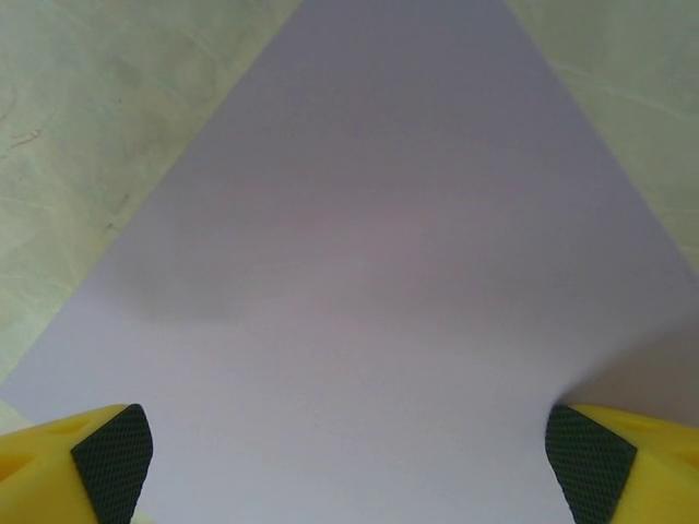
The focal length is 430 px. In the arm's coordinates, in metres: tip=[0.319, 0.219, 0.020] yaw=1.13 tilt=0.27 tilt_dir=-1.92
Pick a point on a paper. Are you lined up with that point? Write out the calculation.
Paper: pixel (383, 274)
Spot straight below the gripper: (362, 390)
Error right in the image ≈ 0.004 m
Error up in the image ≈ 0.033 m
Image right, in the arm's axes = (cos(yaw), sin(yaw)) = (cos(1.13), sin(1.13)) = (0.427, 0.904)
Image up, in the arm's axes = (-sin(yaw), cos(yaw)) = (-0.904, 0.427)
Move = error right × image right + error up × image up = 0.004 × (0.427, 0.904) + 0.033 × (-0.904, 0.427) = (-0.028, 0.018) m
Goal = tip + move = (0.319, 0.219) + (-0.028, 0.018) = (0.291, 0.237) m
Distance to move = √((-0.028)² + 0.018²) = 0.033 m
Lined up (within 0.02 m)? 0.033 ≥ 0.02, so no
